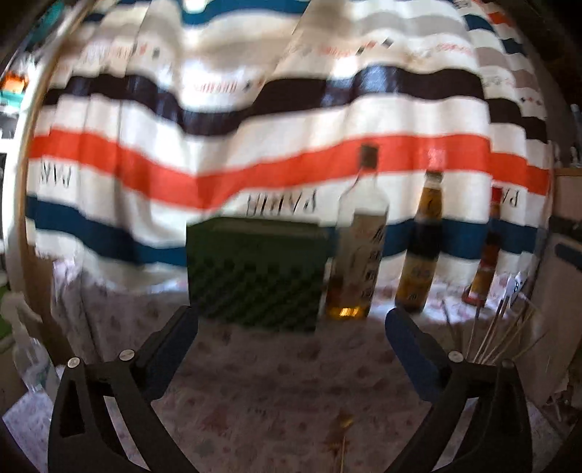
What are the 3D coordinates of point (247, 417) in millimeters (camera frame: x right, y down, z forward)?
(-63, 261, 258)

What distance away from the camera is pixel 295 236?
0.251 m

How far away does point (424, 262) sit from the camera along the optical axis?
0.315m

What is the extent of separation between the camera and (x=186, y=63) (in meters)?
0.290

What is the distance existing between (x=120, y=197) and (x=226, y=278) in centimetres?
23.4

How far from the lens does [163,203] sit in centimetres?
31.6

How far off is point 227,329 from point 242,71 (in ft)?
1.432

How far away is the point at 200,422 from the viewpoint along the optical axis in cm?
22.8

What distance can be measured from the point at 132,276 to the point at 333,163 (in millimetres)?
386

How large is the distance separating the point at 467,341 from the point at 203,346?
48.1 cm

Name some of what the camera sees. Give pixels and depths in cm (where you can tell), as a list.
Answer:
- green box [254,277]: 26.4 cm
- golden spoon [343,425]: 24.6 cm
- dark sauce bottle [422,247]: 31.6 cm
- chopsticks [489,335]
- striped curtain [254,128]: 28.3 cm

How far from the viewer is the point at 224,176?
319 mm

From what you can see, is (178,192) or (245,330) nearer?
(245,330)

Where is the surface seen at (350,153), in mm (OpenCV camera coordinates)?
(91, -135, 311)

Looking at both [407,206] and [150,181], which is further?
[407,206]

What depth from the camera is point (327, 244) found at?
0.826ft

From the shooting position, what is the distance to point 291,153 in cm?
33.2
